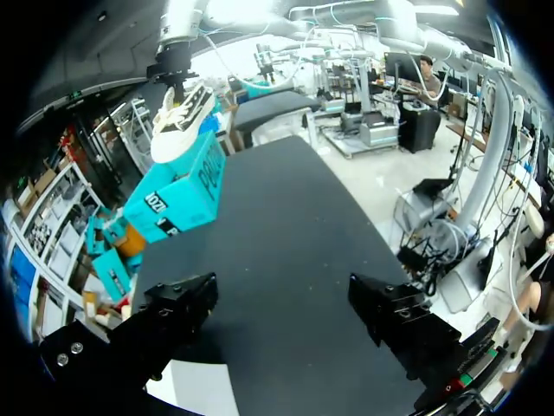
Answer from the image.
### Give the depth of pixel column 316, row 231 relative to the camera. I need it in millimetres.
approx. 397mm

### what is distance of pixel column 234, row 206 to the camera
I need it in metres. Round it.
approx. 0.53m

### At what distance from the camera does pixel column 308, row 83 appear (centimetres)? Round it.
approx. 371cm

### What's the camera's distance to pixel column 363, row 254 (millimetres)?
approx. 330mm

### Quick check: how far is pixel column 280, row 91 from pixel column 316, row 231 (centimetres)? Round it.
approx. 262cm

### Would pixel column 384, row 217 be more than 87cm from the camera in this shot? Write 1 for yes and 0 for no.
1

